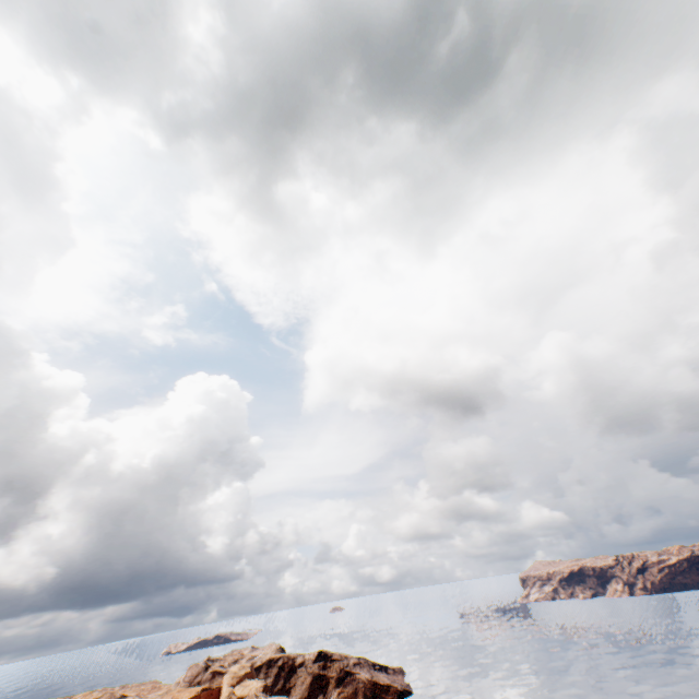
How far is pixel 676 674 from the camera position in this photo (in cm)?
6588

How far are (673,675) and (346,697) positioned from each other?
6382 centimetres

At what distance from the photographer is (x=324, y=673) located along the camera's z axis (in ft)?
262

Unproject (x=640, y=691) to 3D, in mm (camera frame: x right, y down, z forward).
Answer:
(50932, 59914, 61156)

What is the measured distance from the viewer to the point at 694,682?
61656 millimetres

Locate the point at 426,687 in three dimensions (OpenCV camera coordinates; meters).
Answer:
(17.53, 76.95, 79.56)

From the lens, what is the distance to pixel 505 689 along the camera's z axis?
7131 cm

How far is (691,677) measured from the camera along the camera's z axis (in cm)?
6350

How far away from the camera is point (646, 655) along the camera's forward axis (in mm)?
77875

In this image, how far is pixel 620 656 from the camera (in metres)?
79.6

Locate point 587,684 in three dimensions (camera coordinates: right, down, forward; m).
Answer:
(46.05, 64.89, 67.75)

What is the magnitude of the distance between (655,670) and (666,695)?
47.2ft

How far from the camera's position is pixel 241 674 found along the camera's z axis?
75.6m

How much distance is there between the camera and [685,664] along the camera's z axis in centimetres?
6969
